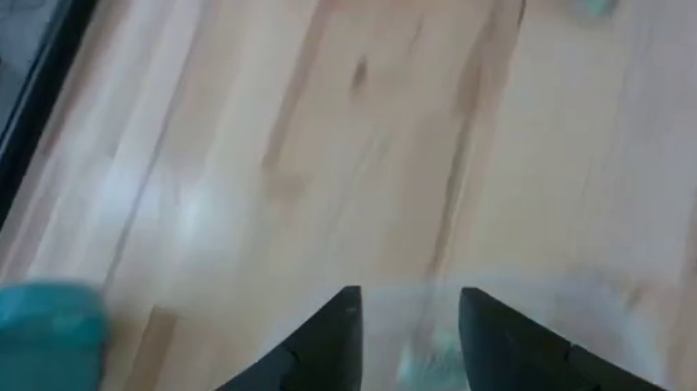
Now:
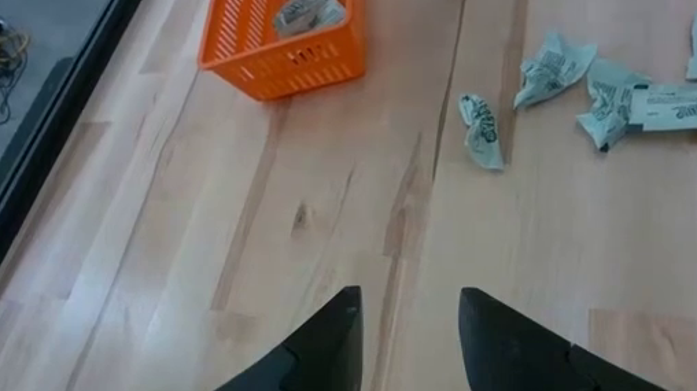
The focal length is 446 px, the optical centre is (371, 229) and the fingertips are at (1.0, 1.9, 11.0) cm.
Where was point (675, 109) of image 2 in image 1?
out of view
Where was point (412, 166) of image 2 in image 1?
[494, 13]
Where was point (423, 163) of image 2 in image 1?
[507, 6]
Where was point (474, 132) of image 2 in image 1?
out of view
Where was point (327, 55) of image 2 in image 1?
out of view
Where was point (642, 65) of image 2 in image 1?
out of view
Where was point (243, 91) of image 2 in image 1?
out of view
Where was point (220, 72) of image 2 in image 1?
out of view
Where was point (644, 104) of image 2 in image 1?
out of view
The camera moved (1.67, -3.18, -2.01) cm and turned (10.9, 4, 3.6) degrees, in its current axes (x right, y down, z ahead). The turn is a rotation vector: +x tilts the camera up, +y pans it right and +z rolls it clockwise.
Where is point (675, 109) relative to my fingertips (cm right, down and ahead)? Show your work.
Match in image 1: out of view, so can't triangulate
Depth ≈ 22.6 cm
Right of the camera ≈ 15.6 cm
Down from the camera ≈ -6.2 cm
Offset = (right, down, depth) − fingertips = (15.6, -6.2, 22.6) − (1.0, 1.9, 11.0) = (14.6, -8.1, 11.6) cm
Between the fingers? no
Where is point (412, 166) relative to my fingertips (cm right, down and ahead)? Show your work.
Match in image 1: (494, 13)
Lens distortion: small
With the camera's turn undone = (494, 13) rotated by (-10.9, -4, -3.6) degrees = (444, 107)
Parallax in y = 107 − 166 = -59 px
Pixels from centre = 107 − 229 = -122 px
Depth = (focal length × move down − pixels from centre × move ahead) / parallax = (446 × (-3.18) − (-122) × (-2.01)) / (-59) = (-1418.28 − 245.22) / (-59) = -1663.5 / (-59) = 28.2 cm
Right of the camera = (x − centre x) × depth / focal length = (412 − 371) × 28.2 / 446 = 2.6 cm
Down from the camera = (y − centre y) × depth / focal length = (166 − 229) × 28.2 / 446 = -4.0 cm
Offset = (right, down, depth) − fingertips = (2.6, -4.0, 28.2) − (1.0, 1.9, 11.0) = (1.6, -5.9, 17.2) cm
Between the fingers? no
